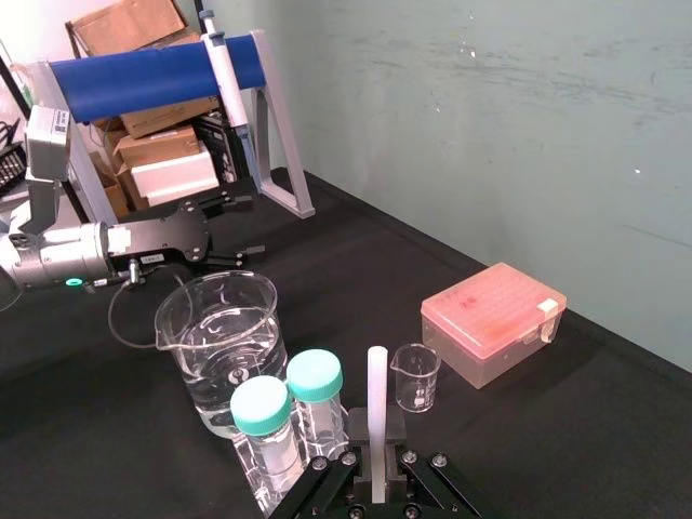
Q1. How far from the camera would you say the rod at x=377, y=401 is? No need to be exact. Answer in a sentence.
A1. Measured from the camera, the rod at x=377, y=401 is 0.16 metres away.

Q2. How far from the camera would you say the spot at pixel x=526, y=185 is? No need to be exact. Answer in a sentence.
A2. Measured from the camera, the spot at pixel x=526, y=185 is 0.78 metres away.

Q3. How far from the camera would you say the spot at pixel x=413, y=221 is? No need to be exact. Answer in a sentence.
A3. Measured from the camera, the spot at pixel x=413, y=221 is 1.11 metres away.

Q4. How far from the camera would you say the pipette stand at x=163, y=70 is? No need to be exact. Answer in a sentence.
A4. Measured from the camera, the pipette stand at x=163, y=70 is 0.55 metres away.

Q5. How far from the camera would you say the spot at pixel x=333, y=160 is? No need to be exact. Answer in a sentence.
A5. Measured from the camera, the spot at pixel x=333, y=160 is 1.33 metres away.

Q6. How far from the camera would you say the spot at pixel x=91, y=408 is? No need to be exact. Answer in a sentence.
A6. Measured from the camera, the spot at pixel x=91, y=408 is 0.41 metres away.

